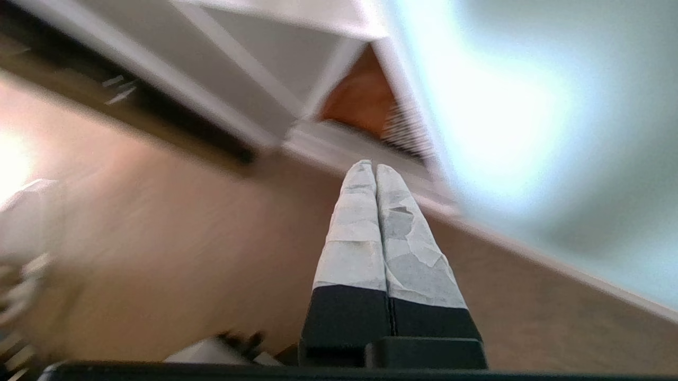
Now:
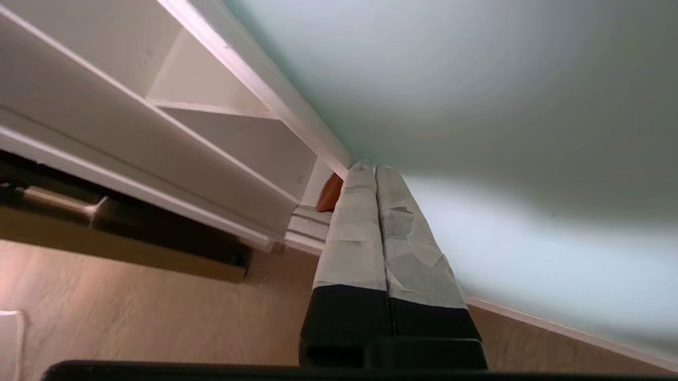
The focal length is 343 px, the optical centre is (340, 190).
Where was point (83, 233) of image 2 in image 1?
[121, 101]
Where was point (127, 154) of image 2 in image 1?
[162, 34]
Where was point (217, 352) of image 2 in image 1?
[223, 229]
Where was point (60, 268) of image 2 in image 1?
[87, 146]
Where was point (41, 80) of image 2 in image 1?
out of view
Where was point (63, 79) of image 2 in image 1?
out of view
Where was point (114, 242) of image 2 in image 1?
[145, 115]
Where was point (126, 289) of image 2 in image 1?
[146, 170]
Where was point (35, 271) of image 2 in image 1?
[65, 146]
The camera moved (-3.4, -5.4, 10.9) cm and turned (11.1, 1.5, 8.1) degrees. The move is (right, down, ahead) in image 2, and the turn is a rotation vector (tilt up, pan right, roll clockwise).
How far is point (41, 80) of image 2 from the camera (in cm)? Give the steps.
Same point in image 1: out of view, so can't triangulate
Depth by eye ≈ 39.7 cm
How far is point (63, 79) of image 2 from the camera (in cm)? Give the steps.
Same point in image 1: out of view, so can't triangulate
Depth by eye ≈ 41.5 cm
